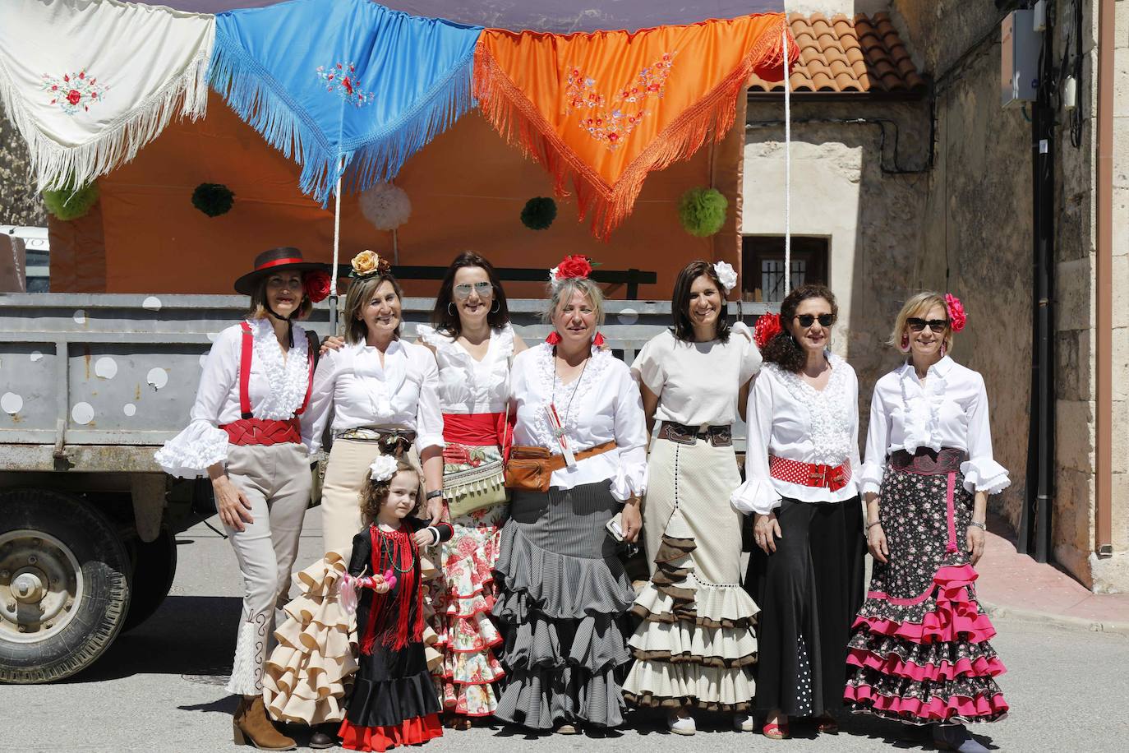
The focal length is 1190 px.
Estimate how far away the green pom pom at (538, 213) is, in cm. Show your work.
Edge pixels: (519, 213), (557, 213)
Actual size ~ 24.2 cm
Apparent size = 557 - 519 = 38 px
Depth = focal length * actual size / apparent size = 1190 * 24.2 / 38 = 757.8 cm
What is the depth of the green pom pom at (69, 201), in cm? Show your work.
Edge pixels: (44, 205), (98, 196)
Actual size ~ 34.2 cm
Apparent size = sqrt((98 - 44)**2 + (205 - 196)**2) = 55 px
Depth = focal length * actual size / apparent size = 1190 * 34.2 / 55 = 740.0 cm
